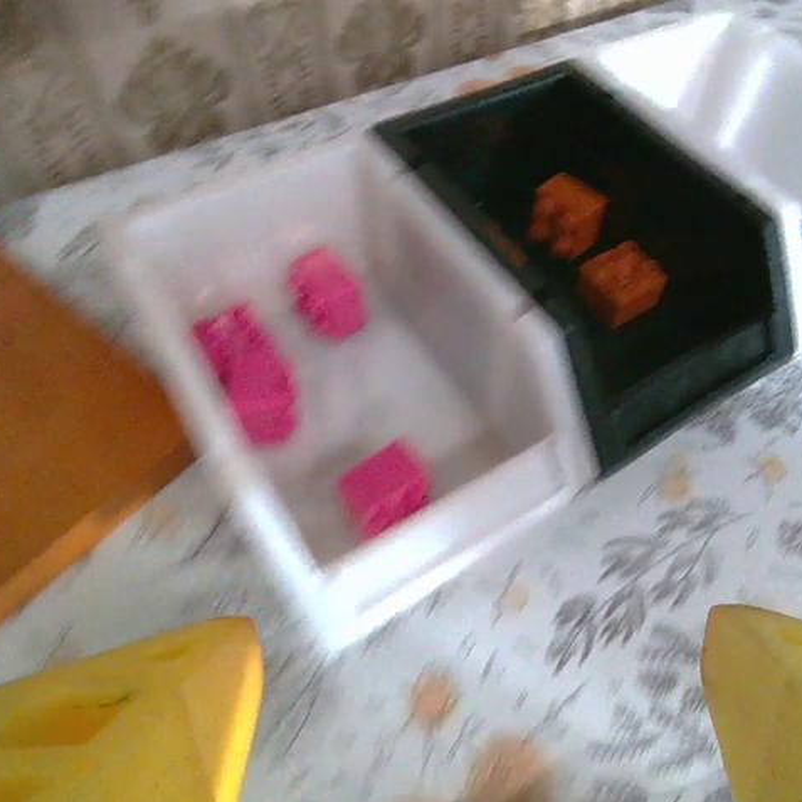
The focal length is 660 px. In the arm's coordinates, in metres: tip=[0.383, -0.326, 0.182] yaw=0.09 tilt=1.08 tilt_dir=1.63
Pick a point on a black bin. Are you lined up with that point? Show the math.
Black bin: at (681, 364)
Where the gripper would land if lowered vertically: (450, 780)
Error right in the picture ≈ 0.094 m
Error up in the picture ≈ 0.146 m
Picture right, in the arm's axes = (cos(yaw), sin(yaw)) = (cos(0.09), sin(0.09)) = (0.996, 0.090)
Picture up, in the arm's axes = (-sin(yaw), cos(yaw)) = (-0.090, 0.996)
Move = error right * picture right + error up * picture up = 0.094 * (0.996, 0.090) + 0.146 * (-0.090, 0.996) = (0.080, 0.154) m
Goal = tip + move = (0.383, -0.326) + (0.080, 0.154) = (0.463, -0.172) m
Length of the move = sqrt(0.080^2 + 0.154^2) = 0.174 m
Lined up (within 0.02 m)? 0.174 >= 0.02, so no
